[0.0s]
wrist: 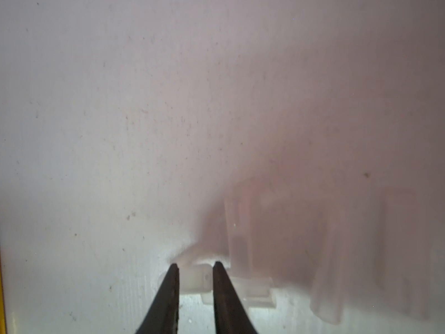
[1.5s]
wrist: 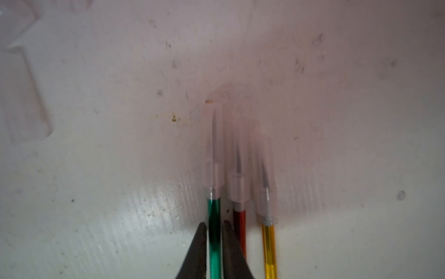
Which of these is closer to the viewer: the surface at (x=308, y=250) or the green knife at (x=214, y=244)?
green knife at (x=214, y=244)
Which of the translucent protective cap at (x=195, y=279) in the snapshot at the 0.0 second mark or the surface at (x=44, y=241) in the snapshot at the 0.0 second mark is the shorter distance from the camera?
translucent protective cap at (x=195, y=279) in the snapshot at the 0.0 second mark
